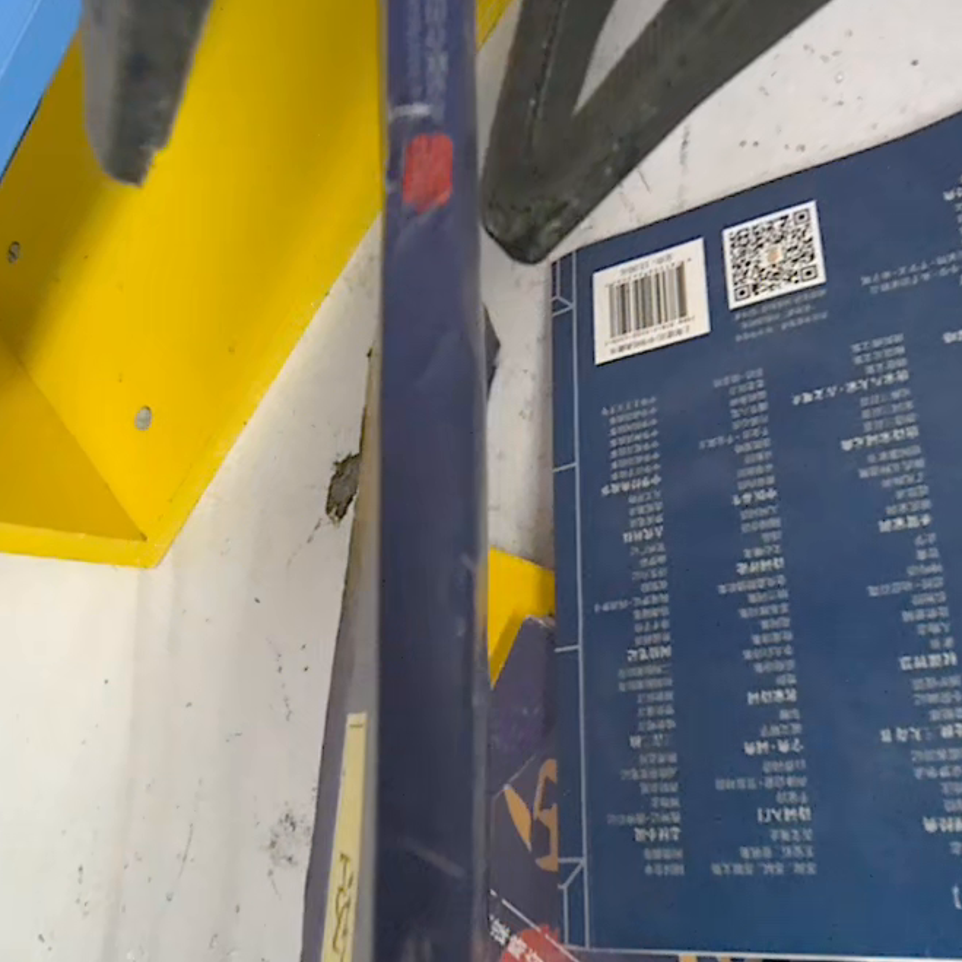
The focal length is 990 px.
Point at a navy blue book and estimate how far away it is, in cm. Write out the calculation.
Pixel: (876, 713)
Opposite edges: (717, 202), (914, 958)
Size in pixels = √((914 - 717)² + (958 - 202)²) = 781 px
Real size ≈ 18.4 cm
Depth = focal length · real size / size in pixels = 990 · 18.4 / 781 = 23.3 cm
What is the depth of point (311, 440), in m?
0.37
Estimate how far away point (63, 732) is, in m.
0.42
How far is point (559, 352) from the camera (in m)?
0.29
